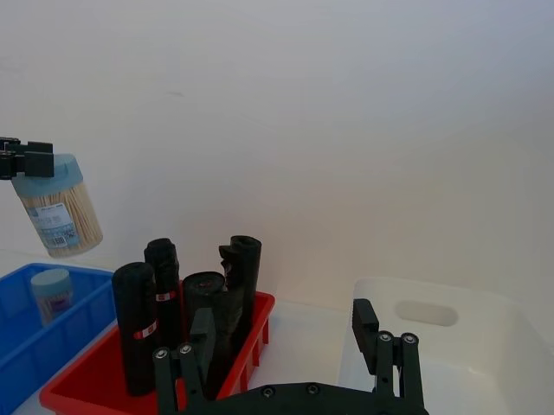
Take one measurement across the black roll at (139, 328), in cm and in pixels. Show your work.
True size ≈ 4.0 cm
Edges: (119, 331), (156, 327)
Size in the image = √((156 - 119)² + (331 - 327)²) = 37 px
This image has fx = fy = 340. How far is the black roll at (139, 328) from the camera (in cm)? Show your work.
Depth = focal length · true size / size in the image = 340 · 4.0 / 37 = 36.8 cm
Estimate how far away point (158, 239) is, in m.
0.456
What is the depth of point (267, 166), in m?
0.550
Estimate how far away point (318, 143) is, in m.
0.514
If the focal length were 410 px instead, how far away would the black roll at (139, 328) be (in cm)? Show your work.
Depth = focal length · true size / size in the image = 410 · 4.0 / 37 = 44.3 cm
